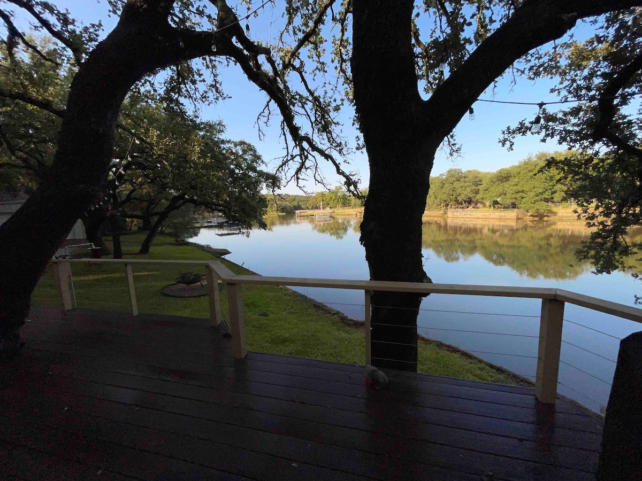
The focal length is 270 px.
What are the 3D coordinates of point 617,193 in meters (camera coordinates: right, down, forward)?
(4.82, -0.77, 4.45)

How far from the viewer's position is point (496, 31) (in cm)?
205

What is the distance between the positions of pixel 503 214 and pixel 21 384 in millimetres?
37190

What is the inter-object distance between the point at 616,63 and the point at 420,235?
3.73 meters

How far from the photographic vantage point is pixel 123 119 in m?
7.36

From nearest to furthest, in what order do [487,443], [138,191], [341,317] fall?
[487,443]
[341,317]
[138,191]

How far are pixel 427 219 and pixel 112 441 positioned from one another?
125 feet

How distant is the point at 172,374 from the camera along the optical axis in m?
2.21

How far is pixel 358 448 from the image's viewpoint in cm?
143

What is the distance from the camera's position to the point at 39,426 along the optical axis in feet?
5.47

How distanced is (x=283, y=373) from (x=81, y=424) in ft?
4.16

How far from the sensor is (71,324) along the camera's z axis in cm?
335

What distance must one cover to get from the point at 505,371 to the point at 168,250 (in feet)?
56.9

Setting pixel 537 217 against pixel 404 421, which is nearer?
pixel 404 421

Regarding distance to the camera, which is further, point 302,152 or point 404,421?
point 302,152

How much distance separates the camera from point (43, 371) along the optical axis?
2303 mm

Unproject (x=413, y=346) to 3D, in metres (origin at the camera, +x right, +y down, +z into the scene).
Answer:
(0.83, 0.95, 2.45)

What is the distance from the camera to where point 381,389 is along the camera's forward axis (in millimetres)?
1936

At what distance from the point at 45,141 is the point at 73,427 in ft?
27.8

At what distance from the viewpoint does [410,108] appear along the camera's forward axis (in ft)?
7.01

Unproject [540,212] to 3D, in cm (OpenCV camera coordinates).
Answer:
(2035, -260, 2536)

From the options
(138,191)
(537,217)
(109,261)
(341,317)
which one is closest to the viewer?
(109,261)
